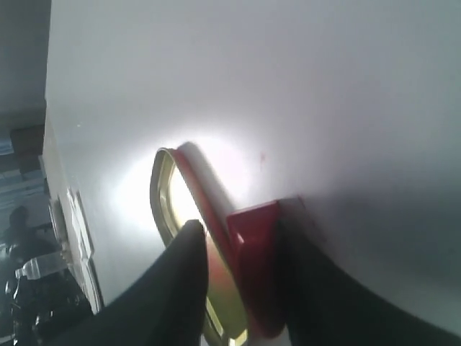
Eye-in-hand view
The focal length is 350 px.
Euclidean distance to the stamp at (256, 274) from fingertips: 1.8 cm
